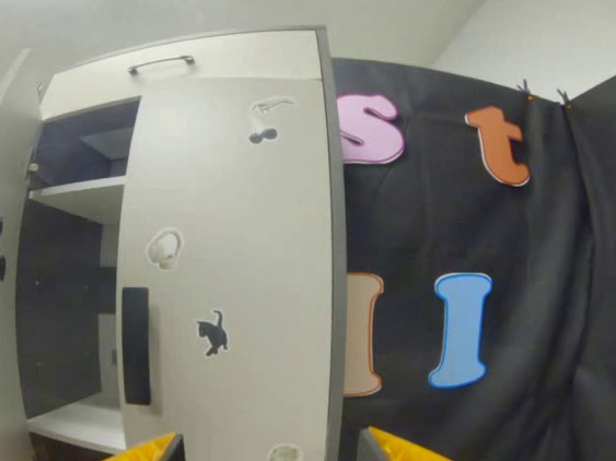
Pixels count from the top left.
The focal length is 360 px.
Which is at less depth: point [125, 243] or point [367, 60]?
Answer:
Point [125, 243]
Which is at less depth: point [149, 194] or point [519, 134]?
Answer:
Point [149, 194]
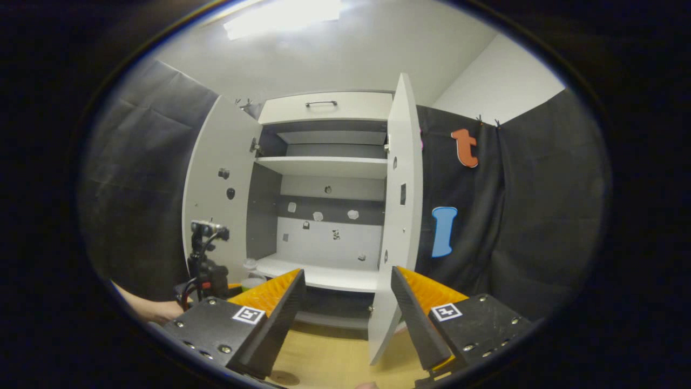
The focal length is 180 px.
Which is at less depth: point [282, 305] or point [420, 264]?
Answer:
Point [282, 305]
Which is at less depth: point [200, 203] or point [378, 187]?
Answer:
Point [200, 203]
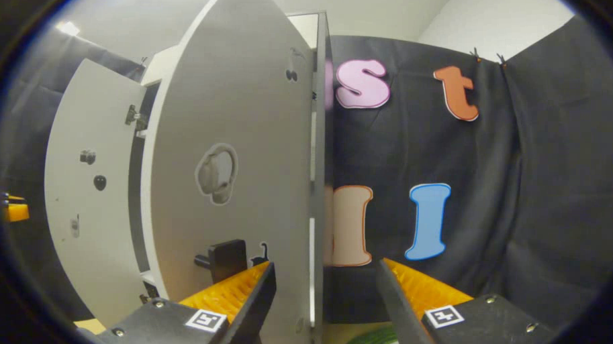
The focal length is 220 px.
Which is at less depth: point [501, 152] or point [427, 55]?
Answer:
Point [501, 152]
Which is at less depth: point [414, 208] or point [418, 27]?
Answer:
Point [414, 208]
